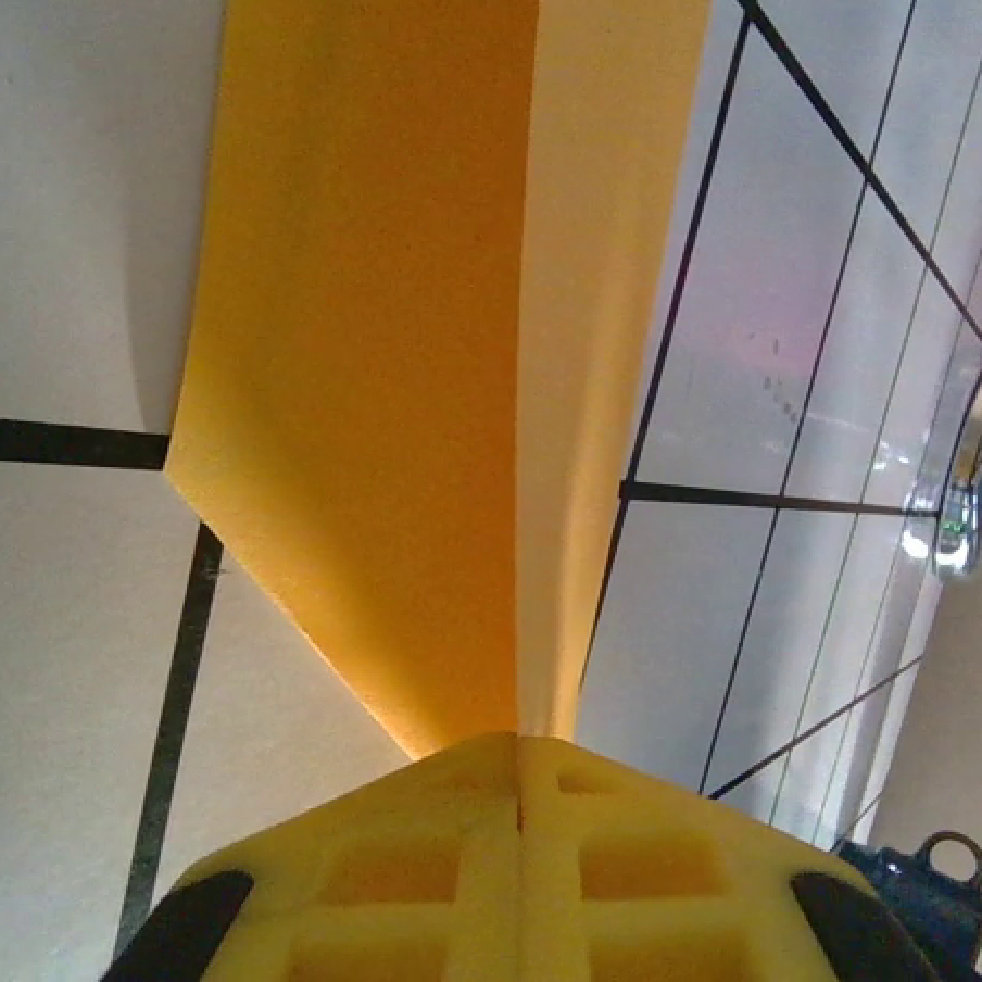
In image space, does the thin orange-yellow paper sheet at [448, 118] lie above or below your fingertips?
In the shot, the thin orange-yellow paper sheet at [448, 118] is above the fingertips.

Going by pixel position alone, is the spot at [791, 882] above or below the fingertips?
The spot at [791, 882] appears below the fingertips in the camera image.

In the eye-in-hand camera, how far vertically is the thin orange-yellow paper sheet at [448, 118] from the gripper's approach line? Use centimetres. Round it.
A correction of 6 centimeters up.

